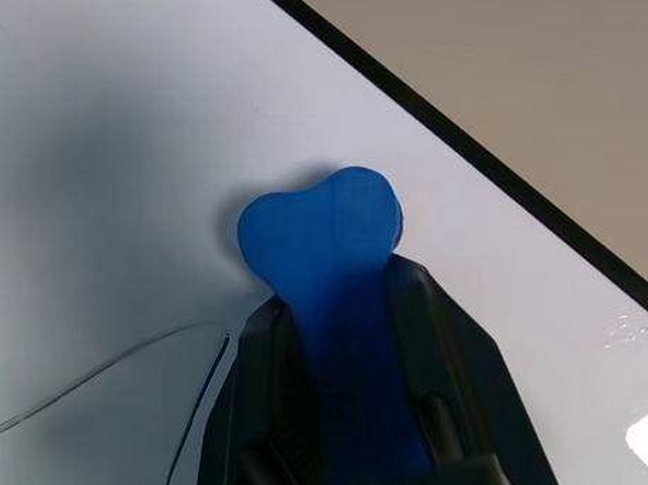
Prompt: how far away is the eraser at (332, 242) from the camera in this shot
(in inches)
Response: about 5.0 inches

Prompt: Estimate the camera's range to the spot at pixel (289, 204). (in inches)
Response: about 5.1 inches

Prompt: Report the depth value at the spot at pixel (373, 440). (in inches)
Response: about 4.8 inches

